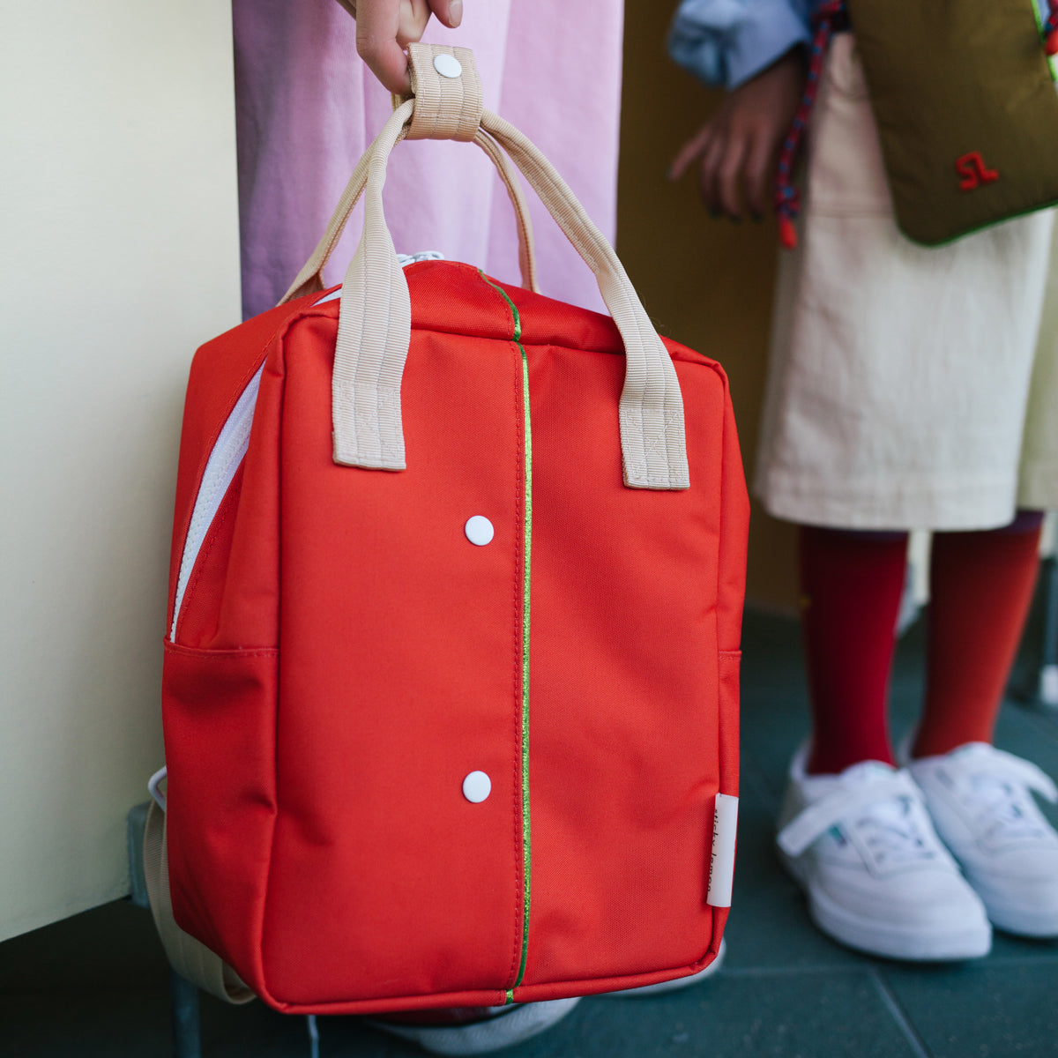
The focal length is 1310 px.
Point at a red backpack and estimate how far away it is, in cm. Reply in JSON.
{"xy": [451, 630], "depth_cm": 55.2}
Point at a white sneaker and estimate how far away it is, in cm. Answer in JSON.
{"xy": [877, 866], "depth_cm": 81.4}
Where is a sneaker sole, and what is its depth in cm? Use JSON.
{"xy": [887, 932], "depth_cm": 78.8}
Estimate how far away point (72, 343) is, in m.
0.603
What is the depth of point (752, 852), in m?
0.916
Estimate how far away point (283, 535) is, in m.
0.537
